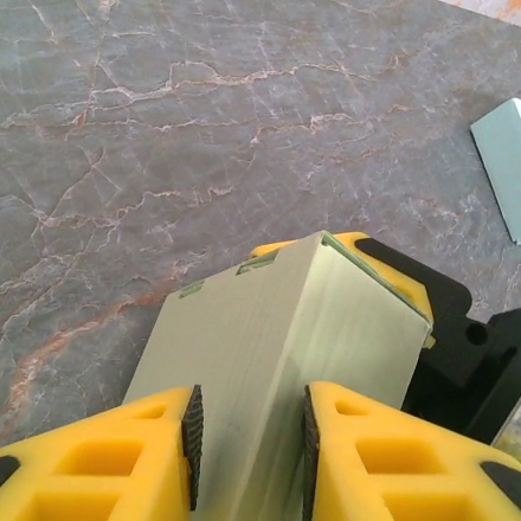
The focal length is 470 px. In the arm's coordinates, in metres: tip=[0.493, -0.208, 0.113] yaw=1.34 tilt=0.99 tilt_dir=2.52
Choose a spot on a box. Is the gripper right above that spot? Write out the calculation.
Box: pixel (302, 314)
Going straight down, the gripper lands at: (246, 410)
Offset right in the image ≈ 0.008 m
Offset up in the image ≈ 0.018 m
Image right, in the arm's axes = (cos(yaw), sin(yaw)) = (cos(1.34), sin(1.34)) = (0.229, 0.973)
Image up, in the arm's axes = (-sin(yaw), cos(yaw)) = (-0.973, 0.229)
Move = offset right · image right + offset up · image up = 0.008 · (0.229, 0.973) + 0.018 · (-0.973, 0.229) = (-0.016, 0.012) m
Target = tip + move = (0.493, -0.208) + (-0.016, 0.012) = (0.477, -0.196) m
Length of the move = √((-0.016)² + 0.012²) = 0.02000 m
Lined up (within 0.02 m)? 0.02000 ≥ 0.02, so no
